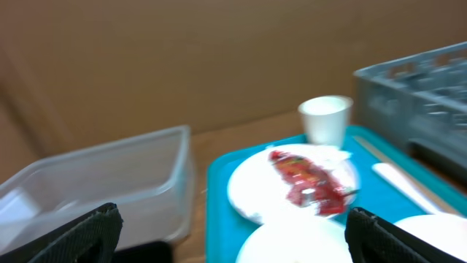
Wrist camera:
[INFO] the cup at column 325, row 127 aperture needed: 77mm
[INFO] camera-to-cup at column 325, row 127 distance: 388mm
